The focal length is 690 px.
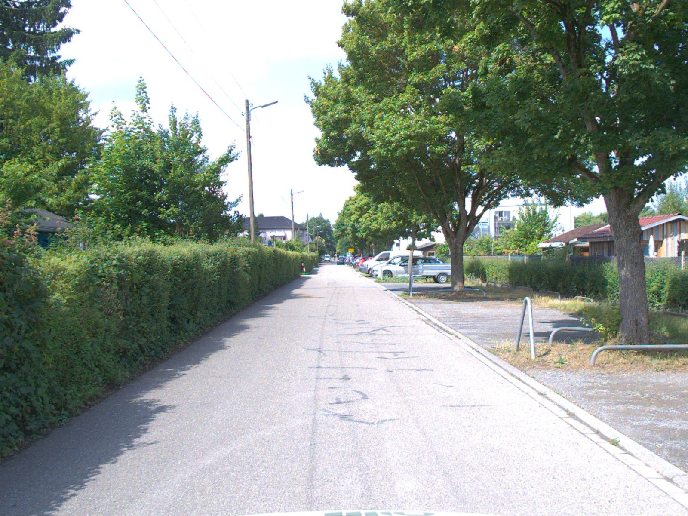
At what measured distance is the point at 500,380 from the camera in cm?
864

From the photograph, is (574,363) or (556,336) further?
(556,336)

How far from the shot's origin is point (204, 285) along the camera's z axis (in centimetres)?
1379

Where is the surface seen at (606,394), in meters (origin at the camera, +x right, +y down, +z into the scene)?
(2.97, 1.48, 7.88)

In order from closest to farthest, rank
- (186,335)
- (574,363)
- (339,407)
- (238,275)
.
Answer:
1. (339,407)
2. (574,363)
3. (186,335)
4. (238,275)

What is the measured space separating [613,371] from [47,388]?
23.0 feet

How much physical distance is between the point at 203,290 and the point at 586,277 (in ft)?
54.6

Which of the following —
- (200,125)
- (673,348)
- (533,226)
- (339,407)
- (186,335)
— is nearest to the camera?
(339,407)

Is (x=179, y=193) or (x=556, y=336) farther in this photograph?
(x=179, y=193)

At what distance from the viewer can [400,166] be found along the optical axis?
24.5 meters

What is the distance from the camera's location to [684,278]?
60.2 ft

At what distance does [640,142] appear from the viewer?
870 cm

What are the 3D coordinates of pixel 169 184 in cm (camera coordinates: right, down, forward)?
(-550, -222, 2189)

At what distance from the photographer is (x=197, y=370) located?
9219 mm

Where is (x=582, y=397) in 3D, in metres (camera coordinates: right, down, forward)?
(2.62, 1.47, 7.67)

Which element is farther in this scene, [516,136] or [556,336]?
[556,336]

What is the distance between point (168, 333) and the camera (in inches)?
423

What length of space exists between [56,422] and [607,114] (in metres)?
7.79

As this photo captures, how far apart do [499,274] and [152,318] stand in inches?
1175

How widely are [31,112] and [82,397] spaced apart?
18.3 m

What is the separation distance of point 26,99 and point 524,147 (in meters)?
17.1

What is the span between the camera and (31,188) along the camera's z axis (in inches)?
601

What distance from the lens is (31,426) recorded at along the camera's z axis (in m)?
5.84
